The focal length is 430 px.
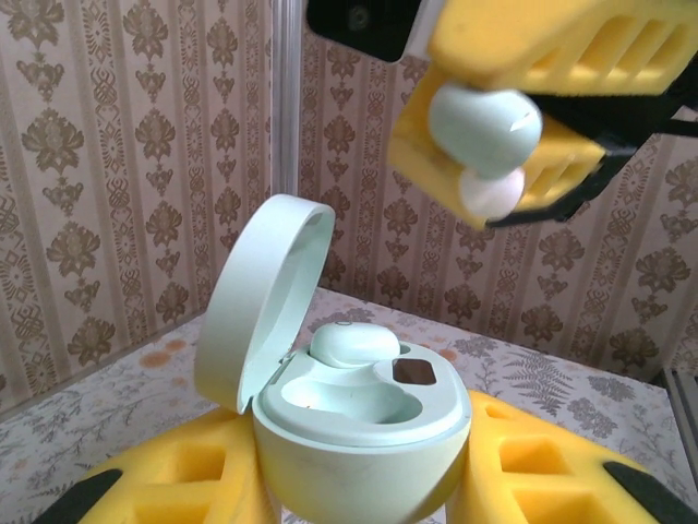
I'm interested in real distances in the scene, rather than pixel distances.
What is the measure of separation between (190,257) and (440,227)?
442 mm

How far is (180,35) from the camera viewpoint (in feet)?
2.001

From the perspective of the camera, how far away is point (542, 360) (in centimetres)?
66.3

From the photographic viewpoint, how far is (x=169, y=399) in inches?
20.81

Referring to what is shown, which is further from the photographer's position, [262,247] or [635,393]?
[635,393]

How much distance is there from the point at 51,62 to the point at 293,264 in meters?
0.547

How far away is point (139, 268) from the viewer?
0.639 metres

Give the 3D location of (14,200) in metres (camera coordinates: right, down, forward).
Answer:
(-0.380, -0.070, 0.473)

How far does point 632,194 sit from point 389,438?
0.700 m

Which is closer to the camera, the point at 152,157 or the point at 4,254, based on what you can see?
the point at 4,254

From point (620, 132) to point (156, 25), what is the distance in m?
0.634

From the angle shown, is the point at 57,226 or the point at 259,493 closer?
the point at 259,493

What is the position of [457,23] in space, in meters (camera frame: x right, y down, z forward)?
(0.018, -0.041, 0.073)

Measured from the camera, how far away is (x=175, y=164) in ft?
2.145

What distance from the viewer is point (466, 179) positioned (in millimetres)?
84

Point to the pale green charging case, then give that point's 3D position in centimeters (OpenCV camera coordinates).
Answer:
[360,437], at (0.1, 2.5, 6.0)

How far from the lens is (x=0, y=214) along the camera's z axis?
1.522 feet

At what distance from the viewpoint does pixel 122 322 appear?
0.633 meters
